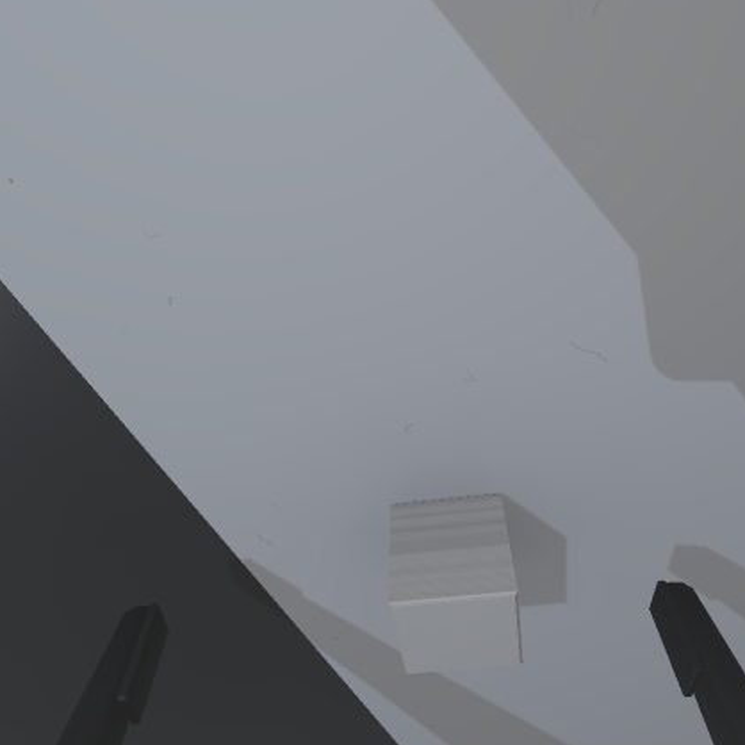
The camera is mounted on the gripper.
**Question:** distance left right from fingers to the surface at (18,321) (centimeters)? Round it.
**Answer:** left: 7

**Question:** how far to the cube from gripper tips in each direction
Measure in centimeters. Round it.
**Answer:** right: 1, up: 1, back: 0

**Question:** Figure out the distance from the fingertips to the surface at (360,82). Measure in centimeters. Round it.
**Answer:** 10

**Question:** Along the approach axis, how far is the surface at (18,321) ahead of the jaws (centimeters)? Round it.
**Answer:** 2

